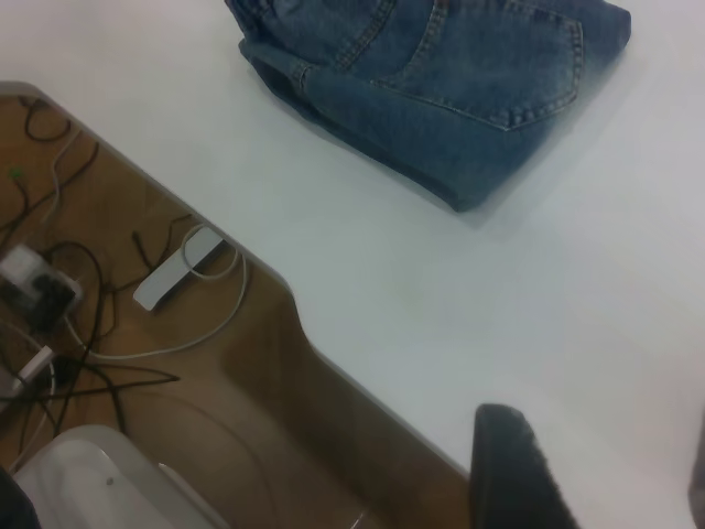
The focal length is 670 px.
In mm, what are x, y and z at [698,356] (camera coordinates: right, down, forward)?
(209, 51, 402)

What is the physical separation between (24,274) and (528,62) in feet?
3.53

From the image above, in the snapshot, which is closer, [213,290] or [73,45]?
[73,45]

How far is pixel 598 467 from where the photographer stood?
38.0cm

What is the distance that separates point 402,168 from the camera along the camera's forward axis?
1.541ft

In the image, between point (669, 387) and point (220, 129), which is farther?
point (220, 129)

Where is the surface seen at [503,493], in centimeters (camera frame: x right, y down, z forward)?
(2.1, 3.0, 9.2)

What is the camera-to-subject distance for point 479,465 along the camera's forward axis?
0.375 ft

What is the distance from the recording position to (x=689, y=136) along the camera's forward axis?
1.537 feet

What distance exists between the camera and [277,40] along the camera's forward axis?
0.50m

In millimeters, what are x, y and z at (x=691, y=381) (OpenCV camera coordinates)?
(202, 66, 396)

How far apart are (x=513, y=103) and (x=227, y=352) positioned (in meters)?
0.84

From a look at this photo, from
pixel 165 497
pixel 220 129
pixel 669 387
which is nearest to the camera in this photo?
pixel 669 387

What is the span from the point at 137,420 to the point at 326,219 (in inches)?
31.50

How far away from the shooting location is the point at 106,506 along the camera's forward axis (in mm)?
705

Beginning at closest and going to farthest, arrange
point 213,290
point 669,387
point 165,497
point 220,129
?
point 669,387 < point 220,129 < point 165,497 < point 213,290

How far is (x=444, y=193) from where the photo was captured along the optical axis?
1.488 ft

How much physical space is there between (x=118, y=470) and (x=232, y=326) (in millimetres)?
483

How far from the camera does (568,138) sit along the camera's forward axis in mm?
480

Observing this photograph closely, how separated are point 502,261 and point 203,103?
0.896 feet

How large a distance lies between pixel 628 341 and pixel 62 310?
42.56 inches

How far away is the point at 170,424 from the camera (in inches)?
44.50
